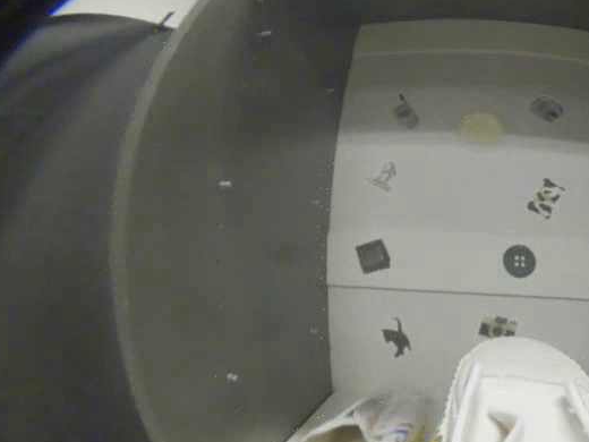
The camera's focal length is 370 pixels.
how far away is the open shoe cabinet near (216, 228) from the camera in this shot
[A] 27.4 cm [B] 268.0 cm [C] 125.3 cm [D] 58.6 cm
A
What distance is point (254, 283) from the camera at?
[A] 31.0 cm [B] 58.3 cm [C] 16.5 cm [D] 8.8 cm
A
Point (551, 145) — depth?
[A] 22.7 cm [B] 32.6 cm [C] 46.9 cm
B
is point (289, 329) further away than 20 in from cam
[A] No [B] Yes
A
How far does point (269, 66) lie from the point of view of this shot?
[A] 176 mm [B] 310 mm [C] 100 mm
B
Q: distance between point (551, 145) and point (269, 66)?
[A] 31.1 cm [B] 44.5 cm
A
